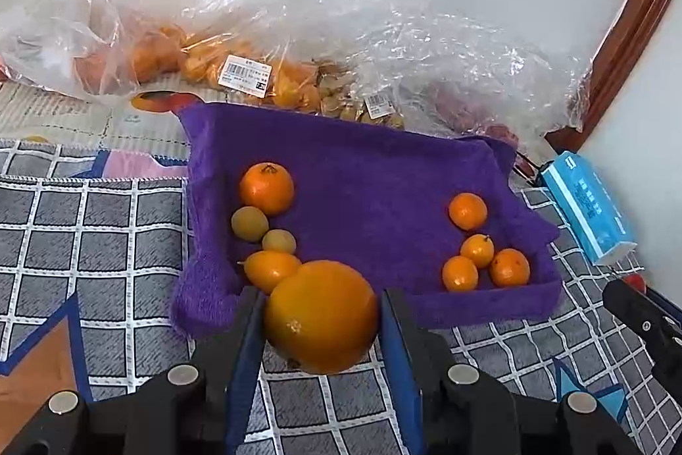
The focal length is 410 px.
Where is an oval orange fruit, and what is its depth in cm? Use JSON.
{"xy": [322, 315], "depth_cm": 10.6}
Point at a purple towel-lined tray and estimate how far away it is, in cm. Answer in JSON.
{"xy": [373, 191], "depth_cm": 39.1}
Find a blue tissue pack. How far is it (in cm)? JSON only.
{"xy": [604, 236], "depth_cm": 41.6}
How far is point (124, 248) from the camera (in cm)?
26.2
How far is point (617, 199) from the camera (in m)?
0.610
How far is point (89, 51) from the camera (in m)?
0.271
